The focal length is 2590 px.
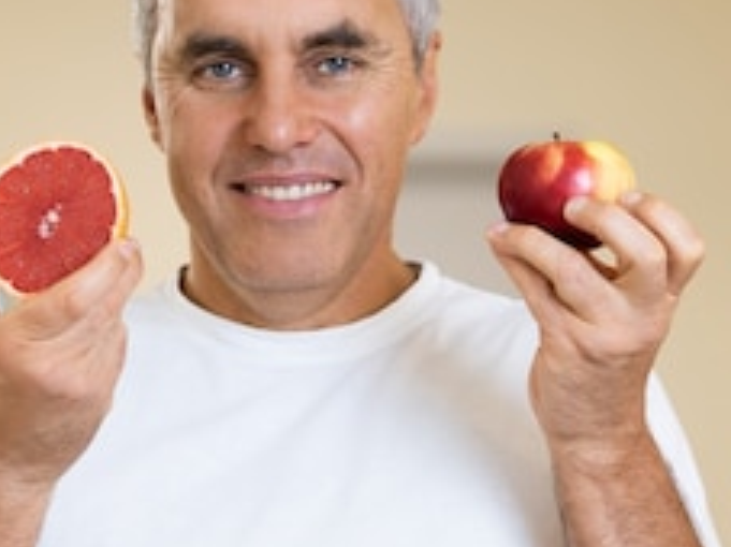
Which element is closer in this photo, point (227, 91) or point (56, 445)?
point (56, 445)

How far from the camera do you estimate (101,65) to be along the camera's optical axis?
6337mm

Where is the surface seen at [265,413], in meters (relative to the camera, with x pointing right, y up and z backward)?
(-0.06, -0.09, -1.68)

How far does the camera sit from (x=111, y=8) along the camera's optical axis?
6.39 m

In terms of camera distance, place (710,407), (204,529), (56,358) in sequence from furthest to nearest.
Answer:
(710,407)
(204,529)
(56,358)

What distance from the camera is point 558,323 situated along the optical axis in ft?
4.84

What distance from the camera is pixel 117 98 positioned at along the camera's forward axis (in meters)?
6.39

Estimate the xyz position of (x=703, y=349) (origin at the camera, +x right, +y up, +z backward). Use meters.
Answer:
(0.86, -0.19, -6.60)

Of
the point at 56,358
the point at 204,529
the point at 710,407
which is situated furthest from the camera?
the point at 710,407

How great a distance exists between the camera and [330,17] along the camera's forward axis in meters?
1.72

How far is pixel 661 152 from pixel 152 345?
501 centimetres

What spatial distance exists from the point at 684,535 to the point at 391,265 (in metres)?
0.36

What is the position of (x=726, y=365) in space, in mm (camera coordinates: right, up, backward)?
(917, -233, -6598)

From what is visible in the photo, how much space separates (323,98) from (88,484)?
30 centimetres

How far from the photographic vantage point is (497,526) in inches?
64.3

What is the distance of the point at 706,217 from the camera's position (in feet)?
21.8

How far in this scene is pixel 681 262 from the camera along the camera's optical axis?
1.46 m

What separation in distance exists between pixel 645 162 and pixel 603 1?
42cm

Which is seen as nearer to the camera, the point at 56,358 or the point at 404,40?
the point at 56,358

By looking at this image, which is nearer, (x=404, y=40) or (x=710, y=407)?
(x=404, y=40)

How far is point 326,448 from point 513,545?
136mm

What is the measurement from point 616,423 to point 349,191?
0.96 ft

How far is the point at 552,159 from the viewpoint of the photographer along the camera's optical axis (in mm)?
1656
